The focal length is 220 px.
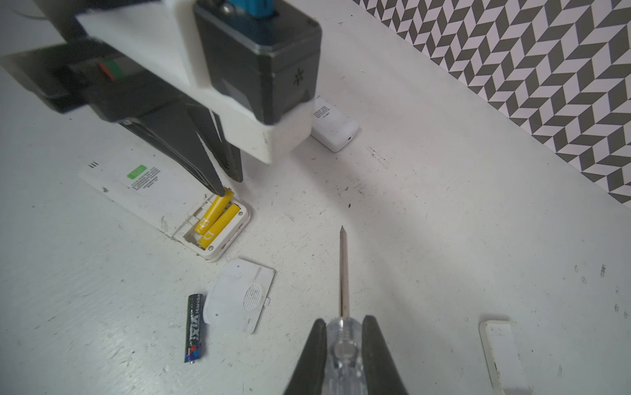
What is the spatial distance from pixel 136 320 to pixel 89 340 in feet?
0.09

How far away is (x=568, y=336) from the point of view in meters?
0.22

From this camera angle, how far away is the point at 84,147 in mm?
213

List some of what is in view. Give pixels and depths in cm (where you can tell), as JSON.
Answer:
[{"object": "screwdriver", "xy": [343, 273]}, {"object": "open remote control", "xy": [112, 184], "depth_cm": 20.1}]

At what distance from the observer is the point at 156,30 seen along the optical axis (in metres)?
0.08

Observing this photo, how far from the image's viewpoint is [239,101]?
7.9cm

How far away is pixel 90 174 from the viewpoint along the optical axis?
0.664 feet

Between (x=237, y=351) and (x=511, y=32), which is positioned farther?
(x=511, y=32)

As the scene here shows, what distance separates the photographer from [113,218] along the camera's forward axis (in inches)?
7.45

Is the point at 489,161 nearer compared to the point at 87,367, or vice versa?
the point at 87,367

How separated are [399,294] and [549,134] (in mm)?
405

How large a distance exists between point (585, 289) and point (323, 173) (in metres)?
0.32

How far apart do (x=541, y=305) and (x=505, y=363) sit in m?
0.08

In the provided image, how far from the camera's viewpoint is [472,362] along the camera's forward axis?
0.620ft

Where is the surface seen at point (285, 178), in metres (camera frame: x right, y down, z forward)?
(-0.058, -0.031, 0.244)

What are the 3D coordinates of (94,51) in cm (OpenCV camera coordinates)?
(-9.8, -5.9, 8.9)

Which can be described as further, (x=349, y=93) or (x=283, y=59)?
(x=349, y=93)

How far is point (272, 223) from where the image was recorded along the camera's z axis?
21.5cm
